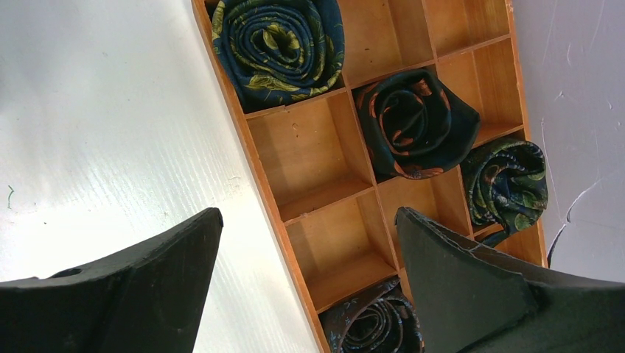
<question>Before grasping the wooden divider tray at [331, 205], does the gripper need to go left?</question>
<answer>No</answer>
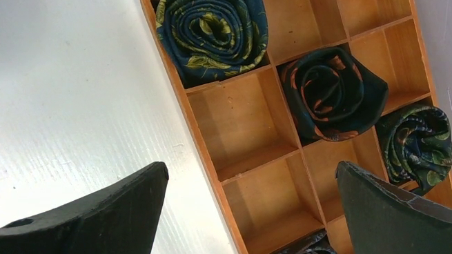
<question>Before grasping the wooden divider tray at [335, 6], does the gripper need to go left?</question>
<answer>No</answer>
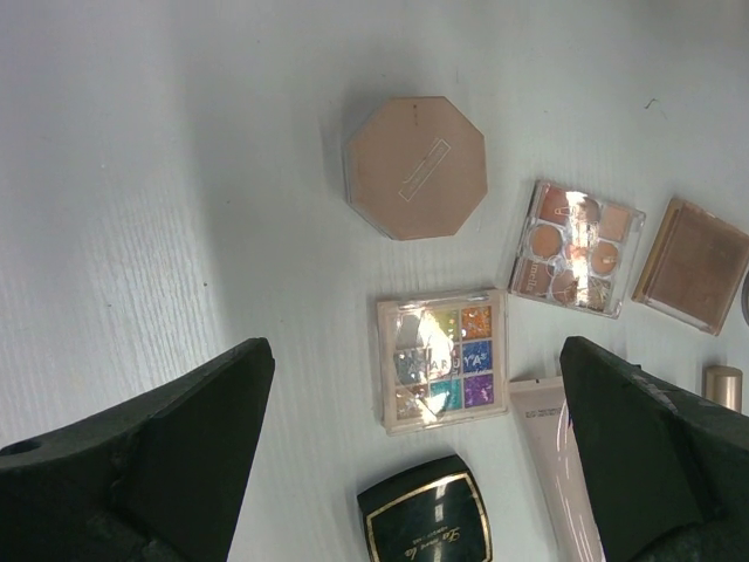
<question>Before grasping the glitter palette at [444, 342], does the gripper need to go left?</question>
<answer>No</answer>
